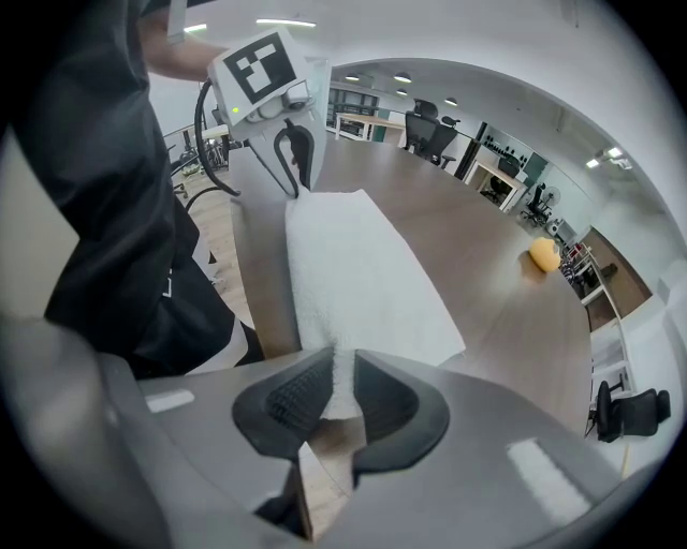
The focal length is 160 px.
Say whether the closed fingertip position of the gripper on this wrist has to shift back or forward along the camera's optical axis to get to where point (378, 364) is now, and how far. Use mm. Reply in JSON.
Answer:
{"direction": "back", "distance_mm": 21}

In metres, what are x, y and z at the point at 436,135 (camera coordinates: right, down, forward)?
(0.996, -1.519, 1.368)

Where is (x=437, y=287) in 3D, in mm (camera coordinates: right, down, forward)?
(112, 22, 187)

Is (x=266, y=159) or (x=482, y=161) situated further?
(x=482, y=161)

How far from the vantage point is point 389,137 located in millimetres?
2819

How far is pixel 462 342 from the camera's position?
0.145 m

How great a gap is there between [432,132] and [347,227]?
1.940 m

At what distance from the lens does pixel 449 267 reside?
214 mm

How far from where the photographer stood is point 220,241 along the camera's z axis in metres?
1.208

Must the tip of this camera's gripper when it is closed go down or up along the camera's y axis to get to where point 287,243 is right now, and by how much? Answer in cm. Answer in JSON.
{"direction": "up", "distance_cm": 8.5}

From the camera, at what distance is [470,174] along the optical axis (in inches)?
82.22

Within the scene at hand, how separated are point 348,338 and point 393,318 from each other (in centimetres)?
4.5

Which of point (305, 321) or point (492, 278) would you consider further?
point (492, 278)

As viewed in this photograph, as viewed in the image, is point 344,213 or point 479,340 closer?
point 479,340

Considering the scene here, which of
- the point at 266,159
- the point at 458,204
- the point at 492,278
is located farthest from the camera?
the point at 458,204

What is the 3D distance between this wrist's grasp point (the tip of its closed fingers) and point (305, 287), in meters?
0.065

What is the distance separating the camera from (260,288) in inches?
6.02

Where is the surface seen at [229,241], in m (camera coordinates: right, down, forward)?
(-1.035, -0.251, 1.221)

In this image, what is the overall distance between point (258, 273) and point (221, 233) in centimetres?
158.7

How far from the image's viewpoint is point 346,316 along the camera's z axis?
0.444ft

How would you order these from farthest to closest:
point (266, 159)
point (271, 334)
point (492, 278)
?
point (492, 278) > point (266, 159) > point (271, 334)

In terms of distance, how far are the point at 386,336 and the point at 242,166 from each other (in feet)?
1.625

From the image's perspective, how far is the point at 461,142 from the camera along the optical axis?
1777mm

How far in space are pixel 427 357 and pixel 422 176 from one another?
1.750ft

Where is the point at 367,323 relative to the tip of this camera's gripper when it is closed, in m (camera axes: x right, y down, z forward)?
(0.024, -0.007, 0.029)

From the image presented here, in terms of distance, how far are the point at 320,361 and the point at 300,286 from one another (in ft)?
0.256

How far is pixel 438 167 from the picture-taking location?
593 millimetres
